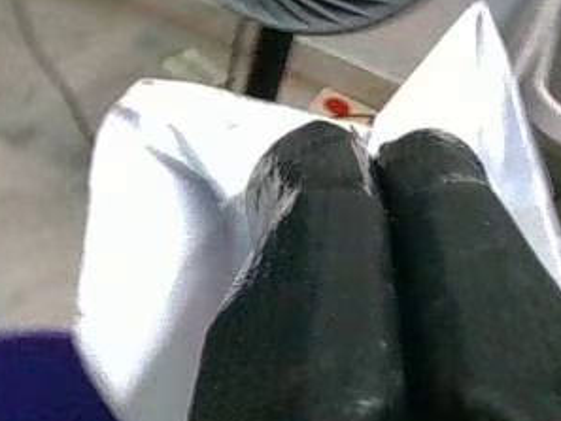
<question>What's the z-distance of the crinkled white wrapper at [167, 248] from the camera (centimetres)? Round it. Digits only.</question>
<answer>11</answer>
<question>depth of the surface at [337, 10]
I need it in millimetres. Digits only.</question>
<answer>549</answer>
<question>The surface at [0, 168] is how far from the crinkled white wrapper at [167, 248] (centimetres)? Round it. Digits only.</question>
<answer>107</answer>
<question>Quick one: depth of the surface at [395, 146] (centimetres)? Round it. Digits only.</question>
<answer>9</answer>
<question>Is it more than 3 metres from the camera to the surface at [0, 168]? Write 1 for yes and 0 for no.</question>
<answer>0</answer>
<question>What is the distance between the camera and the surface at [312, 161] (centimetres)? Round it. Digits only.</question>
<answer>8</answer>
